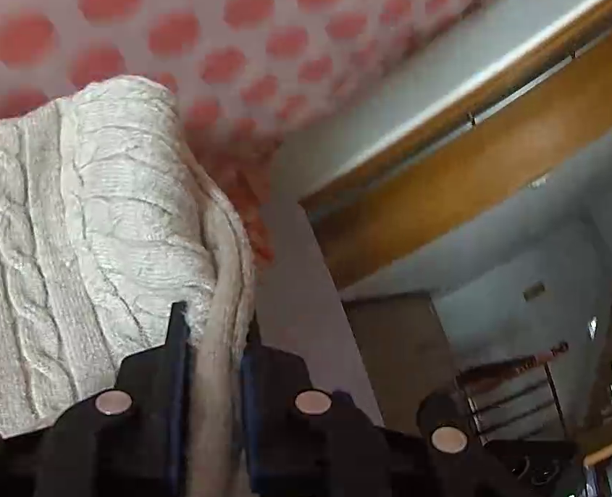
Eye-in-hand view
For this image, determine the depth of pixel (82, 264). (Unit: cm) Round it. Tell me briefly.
I'd say 12 cm.
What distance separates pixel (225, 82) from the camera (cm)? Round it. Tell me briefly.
26 cm.
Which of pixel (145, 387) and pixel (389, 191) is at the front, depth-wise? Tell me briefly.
That's pixel (145, 387).
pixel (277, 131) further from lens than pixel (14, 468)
yep
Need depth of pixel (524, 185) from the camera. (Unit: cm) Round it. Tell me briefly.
Somewhere near 156 cm.
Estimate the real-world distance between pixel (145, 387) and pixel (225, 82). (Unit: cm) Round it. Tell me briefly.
I get 23 cm.
